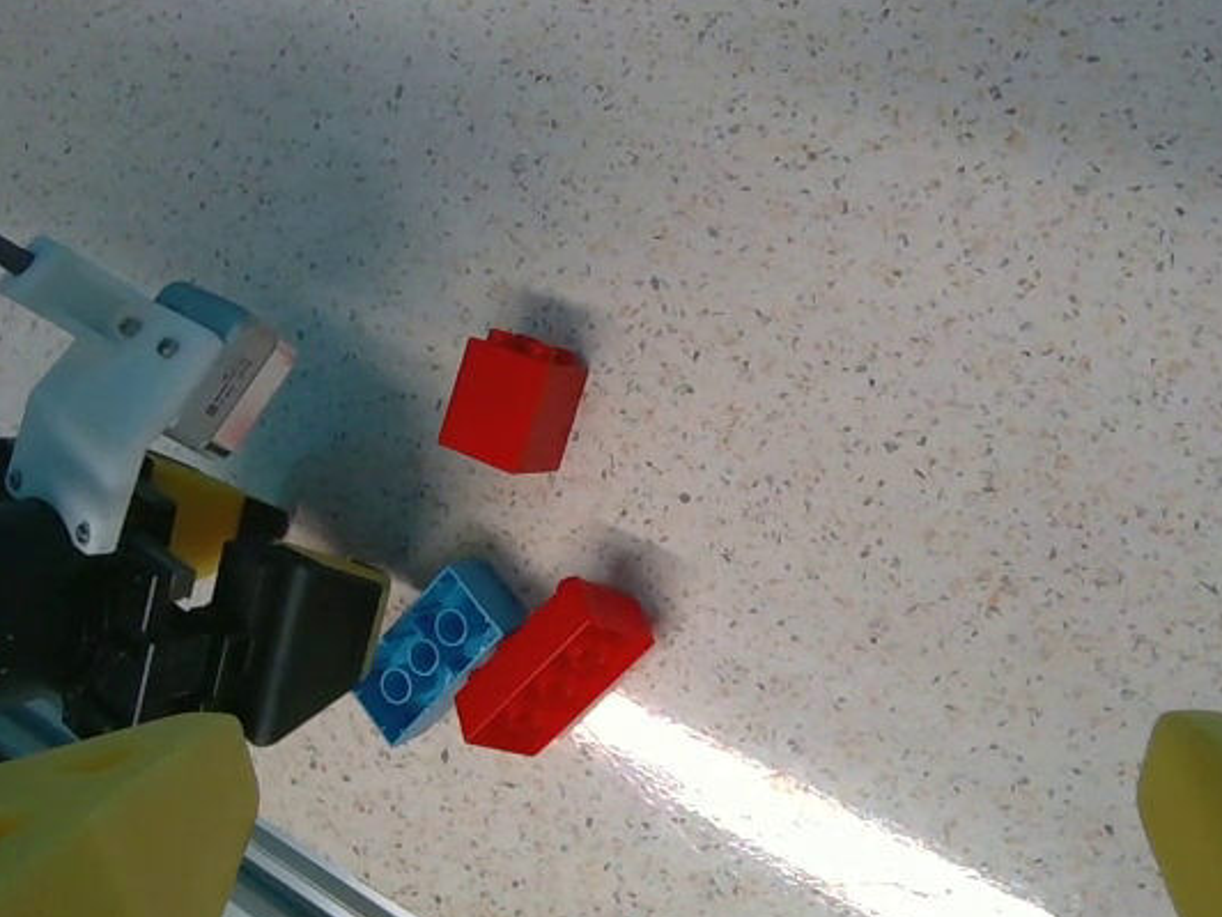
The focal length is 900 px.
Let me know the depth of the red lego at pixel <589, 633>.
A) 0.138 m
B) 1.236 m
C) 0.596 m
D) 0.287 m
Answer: D
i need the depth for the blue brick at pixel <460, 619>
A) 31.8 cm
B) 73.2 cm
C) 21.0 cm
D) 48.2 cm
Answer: A
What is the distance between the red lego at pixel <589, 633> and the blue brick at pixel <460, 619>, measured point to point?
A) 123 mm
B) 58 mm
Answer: B
